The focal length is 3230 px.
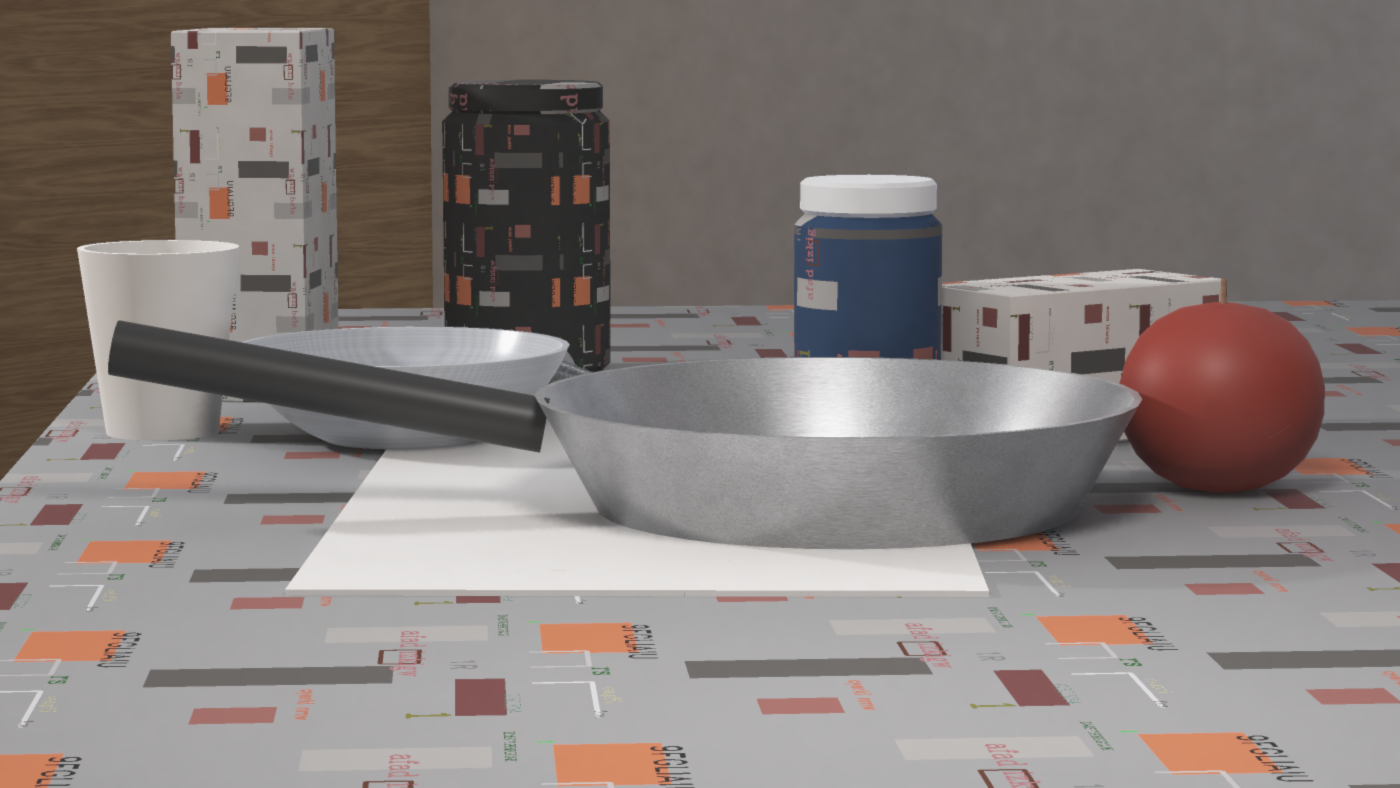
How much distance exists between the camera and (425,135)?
5.608 m

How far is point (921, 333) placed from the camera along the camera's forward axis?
1.418m

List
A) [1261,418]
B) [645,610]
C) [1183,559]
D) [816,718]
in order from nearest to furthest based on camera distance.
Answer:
1. [816,718]
2. [645,610]
3. [1183,559]
4. [1261,418]

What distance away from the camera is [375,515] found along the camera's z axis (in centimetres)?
126.6

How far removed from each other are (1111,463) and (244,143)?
46.6 centimetres

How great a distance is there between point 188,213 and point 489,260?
0.157 m

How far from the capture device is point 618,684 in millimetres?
981

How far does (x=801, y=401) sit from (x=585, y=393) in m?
0.108

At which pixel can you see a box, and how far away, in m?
(260, 168), 1.587 m

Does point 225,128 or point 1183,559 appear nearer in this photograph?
point 1183,559

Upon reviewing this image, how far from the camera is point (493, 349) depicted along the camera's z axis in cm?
152.4

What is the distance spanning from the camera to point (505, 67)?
5489 mm

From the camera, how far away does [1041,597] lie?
111.4 cm

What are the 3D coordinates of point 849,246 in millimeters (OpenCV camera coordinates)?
(65, -64, 1406)

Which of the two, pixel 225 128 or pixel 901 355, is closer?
pixel 901 355

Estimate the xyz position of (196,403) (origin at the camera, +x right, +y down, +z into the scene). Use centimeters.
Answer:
(-23.1, 0.4, 148.1)

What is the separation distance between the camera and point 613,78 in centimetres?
533.5

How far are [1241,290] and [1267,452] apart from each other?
3364mm
